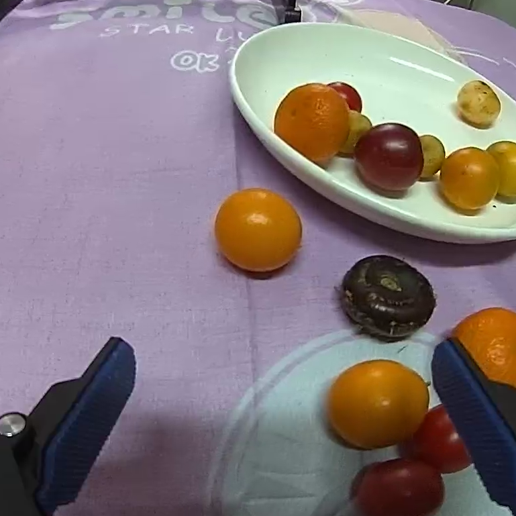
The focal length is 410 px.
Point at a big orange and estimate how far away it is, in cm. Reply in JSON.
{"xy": [313, 112], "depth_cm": 21.2}
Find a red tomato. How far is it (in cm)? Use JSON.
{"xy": [402, 490], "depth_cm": 11.4}
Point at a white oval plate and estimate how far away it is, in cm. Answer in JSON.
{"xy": [410, 85], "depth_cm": 33.9}
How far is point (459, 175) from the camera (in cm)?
22.1
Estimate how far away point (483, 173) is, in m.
0.218
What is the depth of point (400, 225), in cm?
19.3
